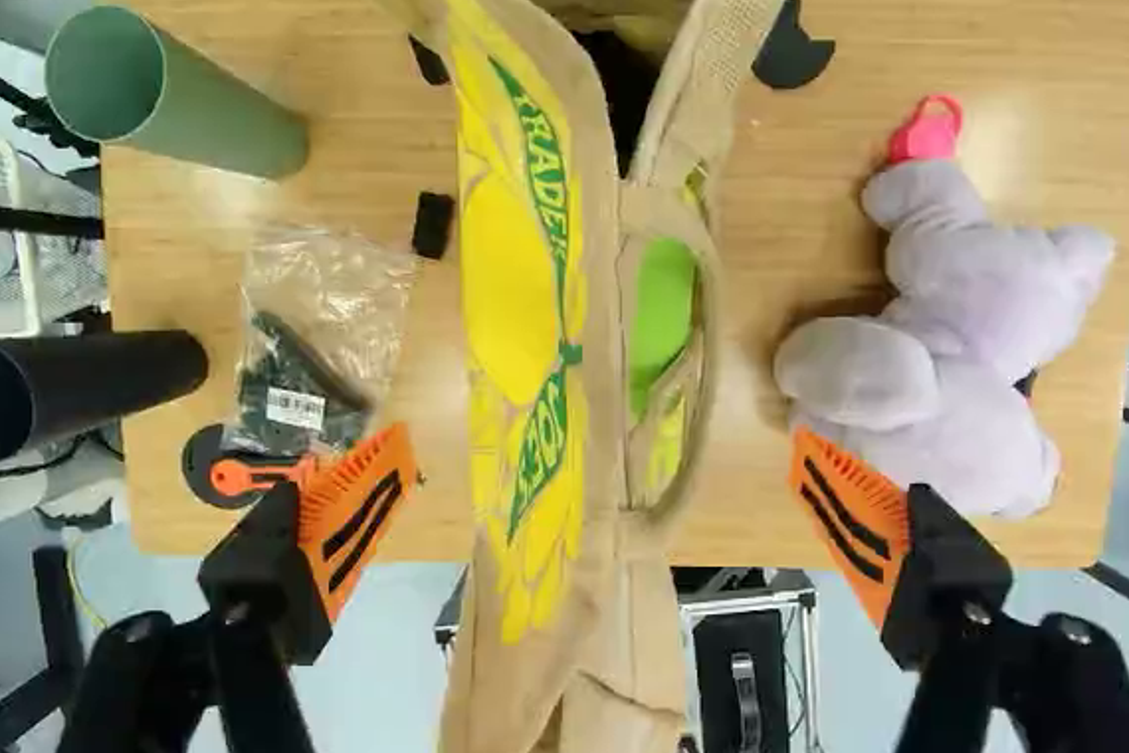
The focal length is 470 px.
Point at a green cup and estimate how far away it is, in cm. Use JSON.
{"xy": [127, 84], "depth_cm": 34.3}
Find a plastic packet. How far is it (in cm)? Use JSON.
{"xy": [325, 292], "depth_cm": 47.0}
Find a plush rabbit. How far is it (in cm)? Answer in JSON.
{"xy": [906, 385], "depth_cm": 32.3}
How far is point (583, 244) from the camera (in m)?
0.21
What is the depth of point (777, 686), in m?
0.73
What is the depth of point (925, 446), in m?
0.32
